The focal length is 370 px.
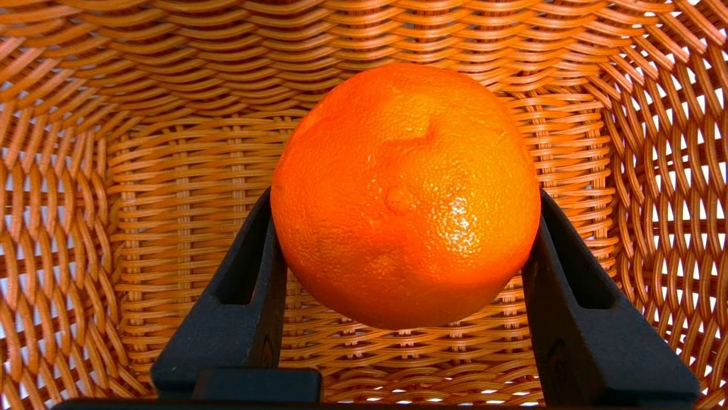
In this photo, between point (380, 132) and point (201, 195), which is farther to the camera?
point (201, 195)

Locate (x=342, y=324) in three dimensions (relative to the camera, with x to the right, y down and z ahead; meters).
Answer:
(-0.011, 0.054, 0.169)

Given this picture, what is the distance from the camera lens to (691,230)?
0.451 ft

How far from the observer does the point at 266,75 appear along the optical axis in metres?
0.147

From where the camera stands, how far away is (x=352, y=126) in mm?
83

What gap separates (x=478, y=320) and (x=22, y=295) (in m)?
0.181

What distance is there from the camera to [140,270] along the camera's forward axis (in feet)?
0.549

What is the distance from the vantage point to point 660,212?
5.86 inches

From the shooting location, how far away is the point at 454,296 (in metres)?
0.083

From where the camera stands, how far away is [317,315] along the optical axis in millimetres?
168

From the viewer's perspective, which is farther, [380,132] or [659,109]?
[659,109]

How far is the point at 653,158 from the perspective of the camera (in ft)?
0.495

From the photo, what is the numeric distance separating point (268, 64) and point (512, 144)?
0.099 m

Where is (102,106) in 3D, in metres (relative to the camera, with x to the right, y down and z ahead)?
(-0.115, -0.044, 0.159)

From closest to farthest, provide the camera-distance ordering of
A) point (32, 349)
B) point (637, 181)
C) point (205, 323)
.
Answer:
point (205, 323)
point (32, 349)
point (637, 181)

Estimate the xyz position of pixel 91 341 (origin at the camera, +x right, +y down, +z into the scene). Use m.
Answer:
(-0.117, 0.057, 0.155)

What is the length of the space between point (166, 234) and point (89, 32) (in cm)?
8.4

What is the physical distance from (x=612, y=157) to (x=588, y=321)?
0.123 meters

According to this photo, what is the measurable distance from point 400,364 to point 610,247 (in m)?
0.110

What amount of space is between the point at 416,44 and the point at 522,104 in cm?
6.3

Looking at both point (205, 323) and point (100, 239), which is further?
point (100, 239)

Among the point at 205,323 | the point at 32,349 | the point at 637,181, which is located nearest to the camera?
the point at 205,323

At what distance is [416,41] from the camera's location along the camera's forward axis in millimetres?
132
